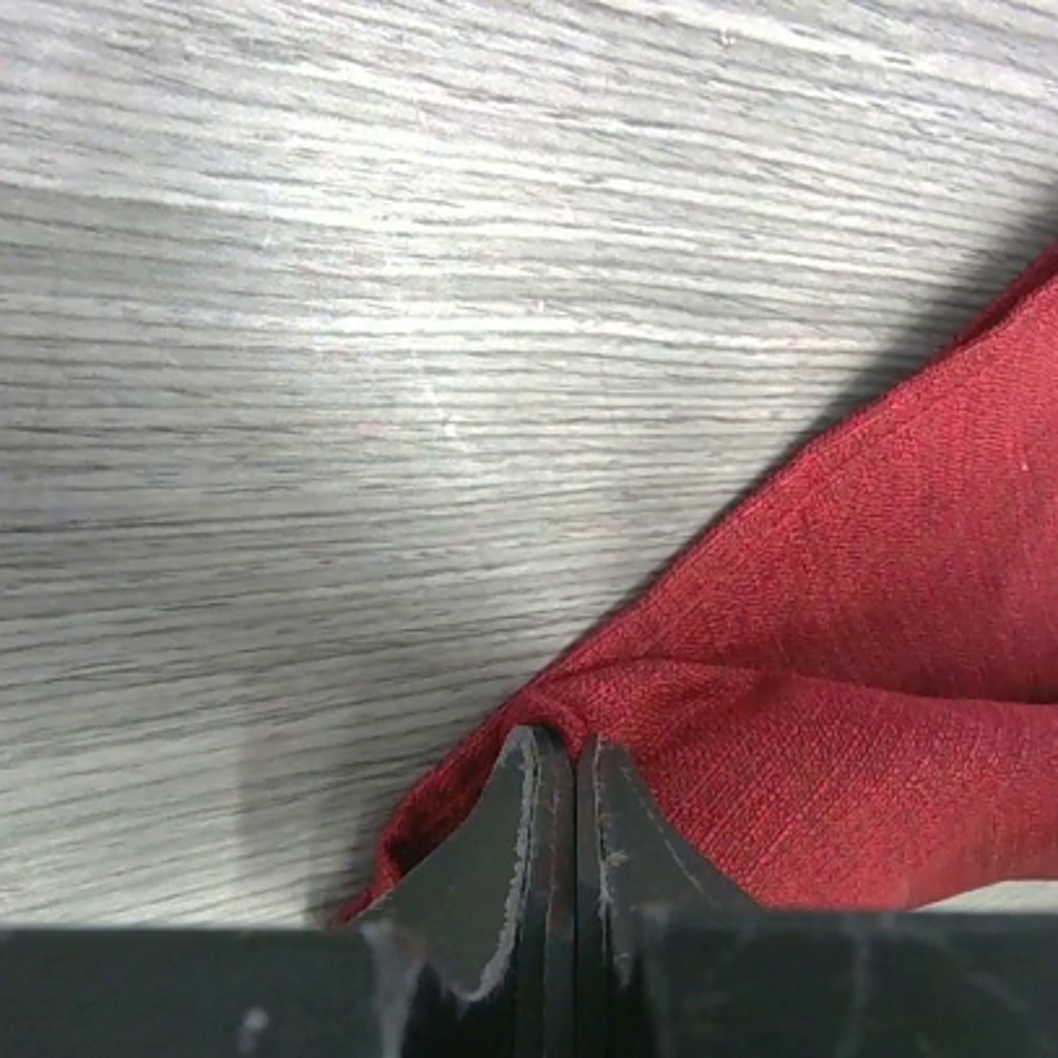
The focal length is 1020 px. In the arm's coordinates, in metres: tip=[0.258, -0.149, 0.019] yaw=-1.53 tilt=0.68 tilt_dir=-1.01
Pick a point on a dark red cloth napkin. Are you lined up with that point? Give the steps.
Dark red cloth napkin: pixel (934, 575)
Spot straight below the gripper: (532, 718)
Gap right in the picture ≈ 0.089 m
Gap up in the picture ≈ -0.001 m
Picture right, in the arm's axes = (cos(yaw), sin(yaw)) = (cos(-1.53), sin(-1.53)) = (0.041, -0.999)
Picture up, in the arm's axes = (-sin(yaw), cos(yaw)) = (0.999, 0.041)
Move = gap right · picture right + gap up · picture up = 0.089 · (0.041, -0.999) + (-0.001) · (0.999, 0.041) = (0.003, -0.089) m
New position = tip + move = (0.258, -0.149) + (0.003, -0.089) = (0.261, -0.238) m
Distance to move = √(0.003² + (-0.089)²) = 0.089 m
Lined up (within 0.02 m)? 0.089 ≥ 0.02, so no
